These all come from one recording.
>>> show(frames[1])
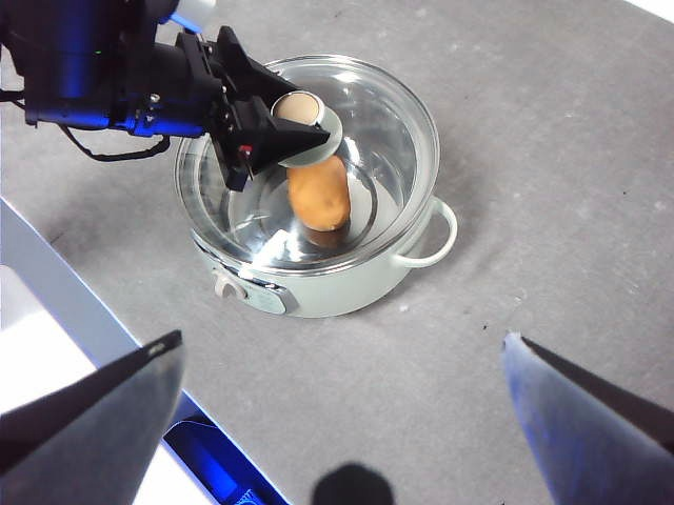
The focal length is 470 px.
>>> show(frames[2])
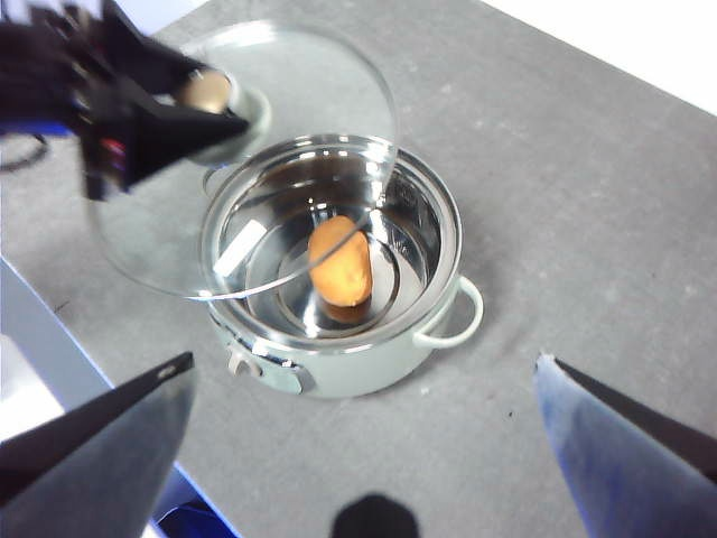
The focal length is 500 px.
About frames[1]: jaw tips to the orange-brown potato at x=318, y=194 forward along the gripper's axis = 0.333 metres
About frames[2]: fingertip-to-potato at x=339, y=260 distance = 0.340 metres
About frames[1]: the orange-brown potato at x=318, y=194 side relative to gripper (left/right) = left
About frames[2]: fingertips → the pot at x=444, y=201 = 0.354 metres
